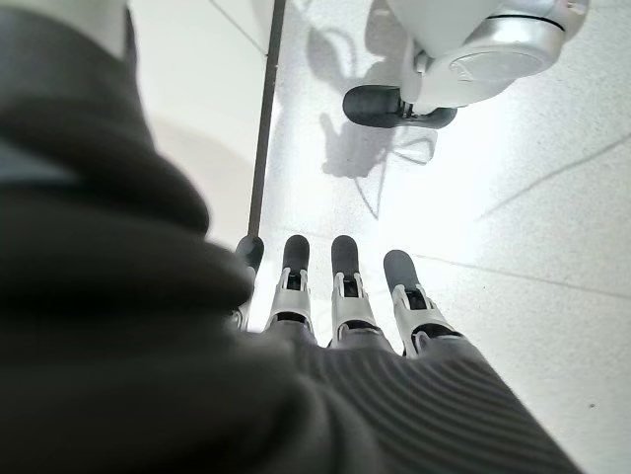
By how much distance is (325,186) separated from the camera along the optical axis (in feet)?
1.847

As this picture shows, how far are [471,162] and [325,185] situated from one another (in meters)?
0.247

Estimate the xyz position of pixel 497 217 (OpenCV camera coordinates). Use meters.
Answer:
(0.343, -0.035, 0.486)

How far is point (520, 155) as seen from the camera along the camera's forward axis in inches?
18.36

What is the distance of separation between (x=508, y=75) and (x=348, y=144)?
0.308 metres

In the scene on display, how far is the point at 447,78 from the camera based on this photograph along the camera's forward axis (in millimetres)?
281

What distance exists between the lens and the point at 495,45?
21.1cm

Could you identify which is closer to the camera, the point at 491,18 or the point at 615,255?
the point at 491,18

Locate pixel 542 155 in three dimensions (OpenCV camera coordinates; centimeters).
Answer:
(39.6, -13.1, 45.7)

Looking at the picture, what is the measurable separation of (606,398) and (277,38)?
830 mm

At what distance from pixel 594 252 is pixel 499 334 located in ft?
0.626

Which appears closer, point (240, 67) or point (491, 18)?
point (491, 18)

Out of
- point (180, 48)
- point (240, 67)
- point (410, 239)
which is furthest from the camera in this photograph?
point (410, 239)

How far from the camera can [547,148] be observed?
45.3 centimetres

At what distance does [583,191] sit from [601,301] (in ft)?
0.582

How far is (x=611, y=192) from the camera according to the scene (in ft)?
1.414

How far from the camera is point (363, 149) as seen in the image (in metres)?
0.536

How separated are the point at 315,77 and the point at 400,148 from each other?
0.676ft

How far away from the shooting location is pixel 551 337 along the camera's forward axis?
480mm

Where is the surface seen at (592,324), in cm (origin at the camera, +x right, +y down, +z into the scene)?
(48.2, 13.7, 45.8)

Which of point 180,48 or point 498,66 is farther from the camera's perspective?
point 180,48

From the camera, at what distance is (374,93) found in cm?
49.0

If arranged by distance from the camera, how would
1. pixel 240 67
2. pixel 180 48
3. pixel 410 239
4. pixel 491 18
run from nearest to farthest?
pixel 491 18 < pixel 180 48 < pixel 240 67 < pixel 410 239
